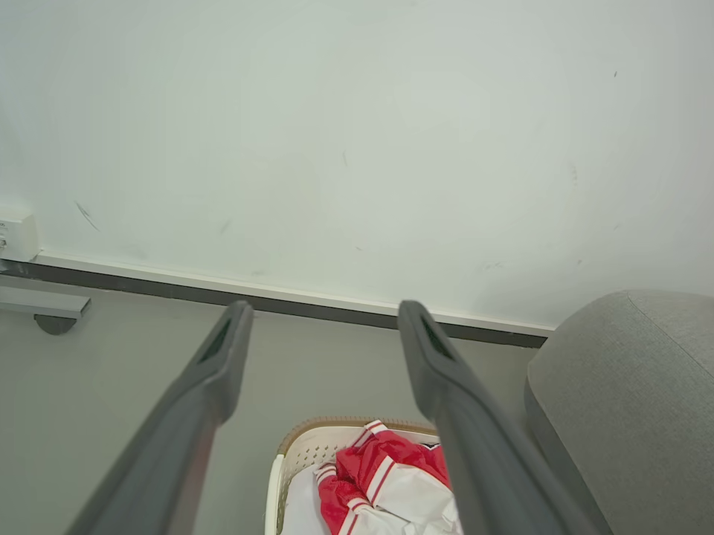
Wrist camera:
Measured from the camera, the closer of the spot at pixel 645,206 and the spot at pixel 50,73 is the spot at pixel 50,73.
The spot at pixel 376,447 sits 0.452 metres from the camera.
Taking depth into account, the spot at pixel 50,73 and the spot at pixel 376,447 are 0.751 metres apart.
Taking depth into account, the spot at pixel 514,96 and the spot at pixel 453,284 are 0.388 metres apart.
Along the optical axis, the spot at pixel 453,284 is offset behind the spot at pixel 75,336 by 0.228 metres.
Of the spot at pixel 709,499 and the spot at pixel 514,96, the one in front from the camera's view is the spot at pixel 709,499.
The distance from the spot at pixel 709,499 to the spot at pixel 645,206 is 0.581 metres.
